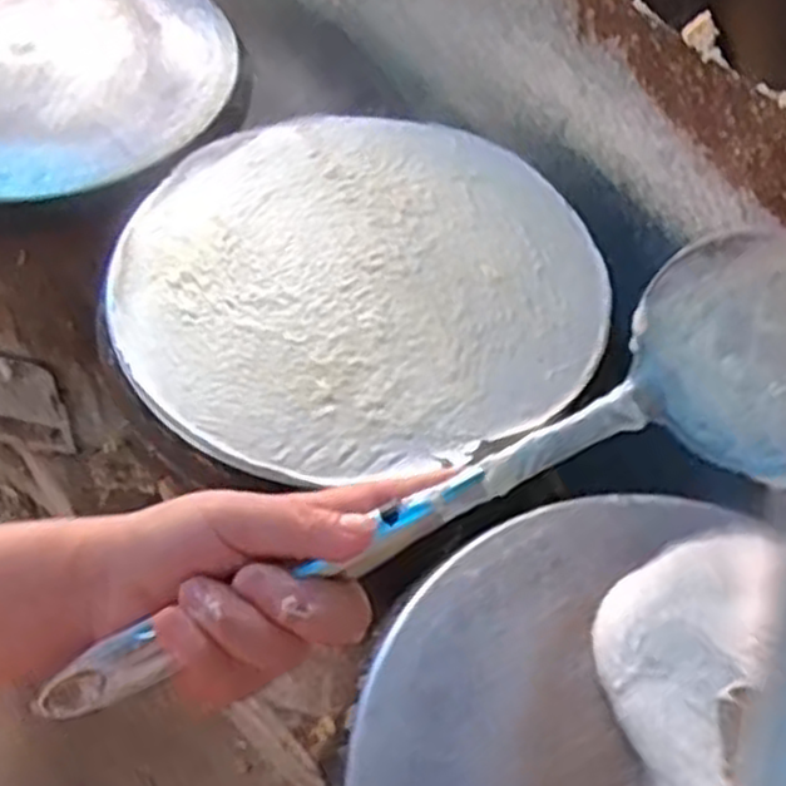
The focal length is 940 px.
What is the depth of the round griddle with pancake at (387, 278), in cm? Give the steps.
Endpoints: (102, 300), (611, 300)
Physical size ≈ 38.9 cm
Size in the image = 611 - 102 = 509 px
Distance = focal length * physical size / size in the image = 940 * 38.9 / 509 = 71.8 cm
